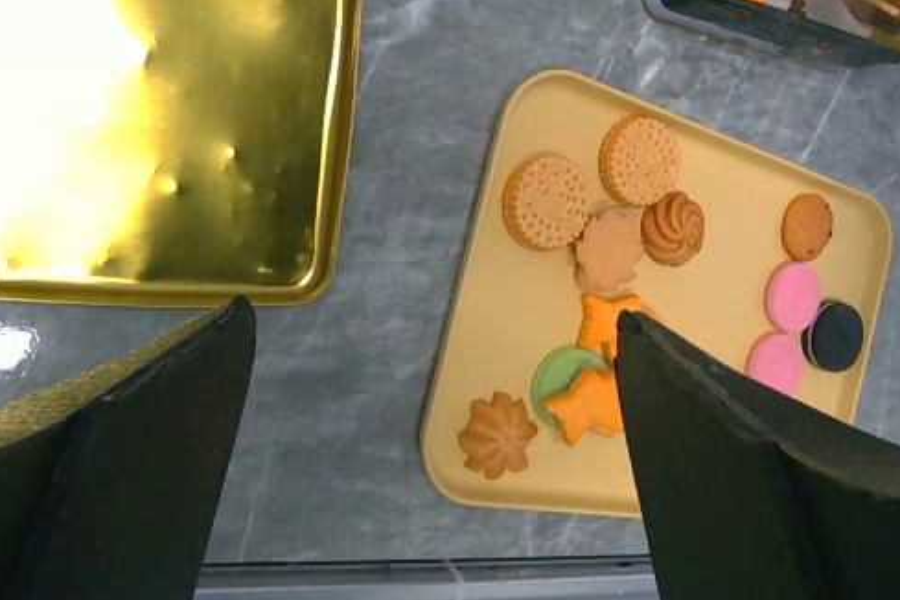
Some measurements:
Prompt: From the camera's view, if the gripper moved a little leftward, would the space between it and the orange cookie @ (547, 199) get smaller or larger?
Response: larger

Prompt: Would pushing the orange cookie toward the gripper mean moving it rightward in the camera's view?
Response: no

